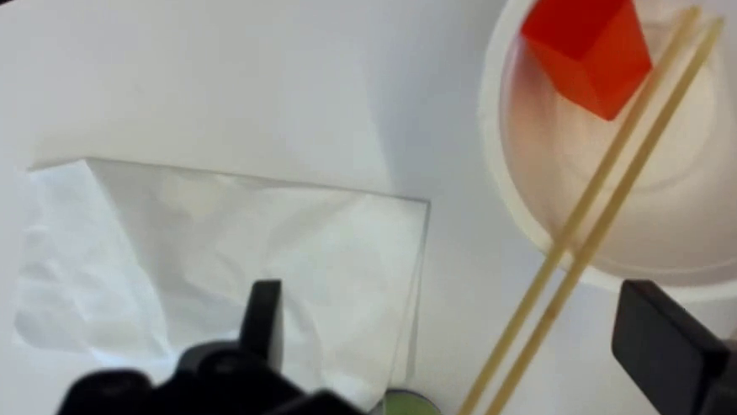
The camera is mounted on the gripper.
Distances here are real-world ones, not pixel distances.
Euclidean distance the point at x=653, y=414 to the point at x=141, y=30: 327 mm.
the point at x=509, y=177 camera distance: 251 mm.
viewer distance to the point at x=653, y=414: 326 mm.
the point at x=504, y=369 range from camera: 322 mm.
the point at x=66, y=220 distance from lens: 318 mm.
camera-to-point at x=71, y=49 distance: 307 mm.
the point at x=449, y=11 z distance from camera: 302 mm.
